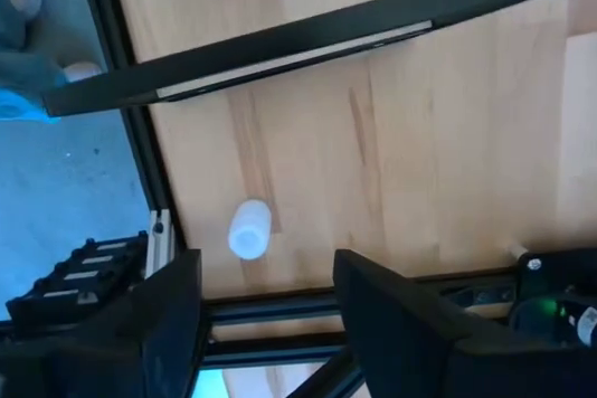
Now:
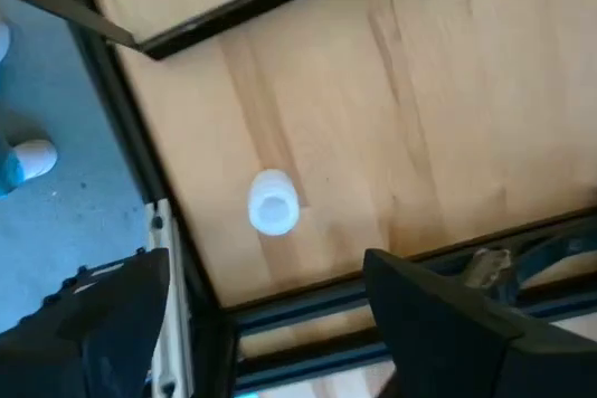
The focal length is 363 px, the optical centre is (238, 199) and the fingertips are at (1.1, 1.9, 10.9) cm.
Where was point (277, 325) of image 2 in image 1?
[245, 321]
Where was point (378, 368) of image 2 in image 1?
[319, 364]
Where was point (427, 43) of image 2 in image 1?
[393, 120]
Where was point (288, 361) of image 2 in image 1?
[250, 349]
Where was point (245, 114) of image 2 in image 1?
[240, 153]
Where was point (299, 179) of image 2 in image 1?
[276, 210]
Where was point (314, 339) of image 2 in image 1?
[273, 335]
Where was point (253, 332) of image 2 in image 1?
[225, 323]
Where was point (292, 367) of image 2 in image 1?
[253, 354]
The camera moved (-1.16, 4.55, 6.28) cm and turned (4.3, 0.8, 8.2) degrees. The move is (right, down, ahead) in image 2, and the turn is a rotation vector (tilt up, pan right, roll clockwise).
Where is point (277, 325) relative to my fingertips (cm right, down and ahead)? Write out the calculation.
In image 1: (245, 321)
Lens distortion: small
With the camera's turn undone = (245, 321) rotated by (-4.3, -0.8, -8.2) degrees = (260, 350)
Parallax in y = 350 − 325 = 25 px
Pixels from centre = 350 − 199 = 151 px
Depth = (focal length × move down − pixels from centre × move ahead) ÷ parallax = (363 × 4.55 − 151 × 6.28) ÷ 25 = (1651.65 − 948.28) ÷ 25 = 703.37 ÷ 25 = 28.1 cm
Right of the camera = (x − centre x) × depth ÷ focal length = (277 − 238) × 28.1 ÷ 363 = 3.0 cm
Down from the camera = (y − centre y) × depth ÷ focal length = (325 − 199) × 28.1 ÷ 363 = 9.8 cm
Offset = (right, down, depth) − fingertips = (3.0, 9.8, 28.1) − (1.1, 1.9, 10.9) = (1.9, 7.9, 17.2) cm
Would closing now pinch that exact spot? no
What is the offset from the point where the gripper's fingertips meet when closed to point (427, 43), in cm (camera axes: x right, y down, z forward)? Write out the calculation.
In image 1: (393, 120)
Lens distortion: small
With the camera's turn undone = (393, 120) rotated by (-4.3, -0.8, -8.2) degrees = (374, 128)
Parallax in y = 128 − 43 = 85 px
Pixels from centre = 128 − 199 = -71 px
Depth = (focal length × move down − pixels from centre × move ahead) ÷ parallax = (363 × 4.55 − (-71) × 6.28) ÷ 85 = (1651.65 − (-445.88)) ÷ 85 = 2097.53 ÷ 85 = 24.7 cm
Right of the camera ≈ 13.1 cm
Down from the camera ≈ -10.8 cm
Offset = (right, down, depth) − fingertips = (13.1, -10.8, 24.7) − (1.1, 1.9, 10.9) = (12.0, -12.7, 13.8) cm
Would closing now pinch that exact spot? no
